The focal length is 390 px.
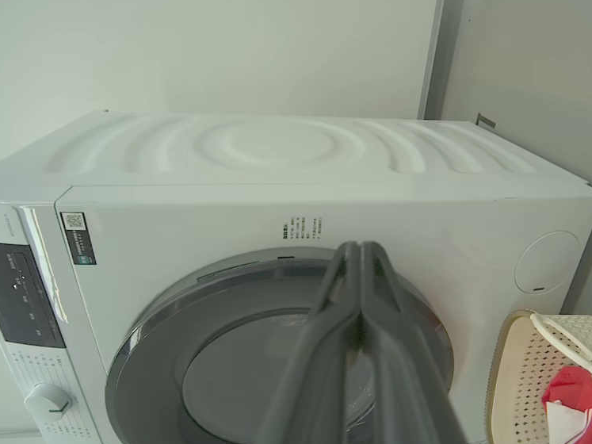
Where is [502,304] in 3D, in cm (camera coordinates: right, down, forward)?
(25.7, 10.4, 46.2)

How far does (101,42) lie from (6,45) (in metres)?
0.172

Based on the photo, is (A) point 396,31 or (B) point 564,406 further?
(A) point 396,31

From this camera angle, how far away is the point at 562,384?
18.00 inches

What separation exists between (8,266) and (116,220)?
0.397ft

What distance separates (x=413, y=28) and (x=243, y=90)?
398 millimetres

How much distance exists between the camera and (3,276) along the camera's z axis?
404 mm

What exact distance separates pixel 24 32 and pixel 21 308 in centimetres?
62.3

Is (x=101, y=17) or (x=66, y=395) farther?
(x=101, y=17)

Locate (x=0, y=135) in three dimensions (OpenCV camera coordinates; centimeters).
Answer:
(-60.6, -17.9, 86.2)

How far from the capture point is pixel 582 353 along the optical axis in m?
0.351

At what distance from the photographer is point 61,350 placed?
0.444 meters

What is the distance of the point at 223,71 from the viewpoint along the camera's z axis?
84.3cm

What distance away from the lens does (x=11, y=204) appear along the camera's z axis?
1.214ft

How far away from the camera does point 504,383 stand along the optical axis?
49.9 cm

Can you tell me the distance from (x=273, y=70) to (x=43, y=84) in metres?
0.457

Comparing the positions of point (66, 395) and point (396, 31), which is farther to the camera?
point (396, 31)

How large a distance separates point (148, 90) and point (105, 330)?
579 mm

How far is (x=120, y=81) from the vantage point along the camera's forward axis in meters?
0.836

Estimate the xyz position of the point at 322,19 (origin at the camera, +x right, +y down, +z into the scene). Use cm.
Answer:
(5.5, -42.6, 81.2)

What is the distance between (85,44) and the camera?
801mm
